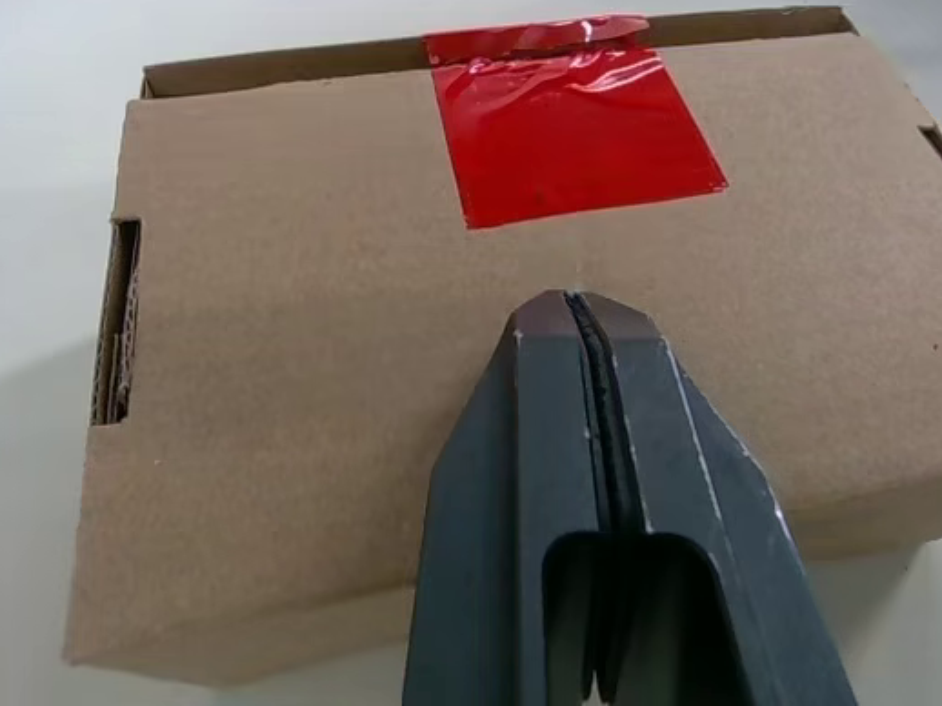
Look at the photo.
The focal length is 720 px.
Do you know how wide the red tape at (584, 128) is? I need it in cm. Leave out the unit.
4.4
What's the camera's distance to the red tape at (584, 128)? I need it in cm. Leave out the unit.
12.6
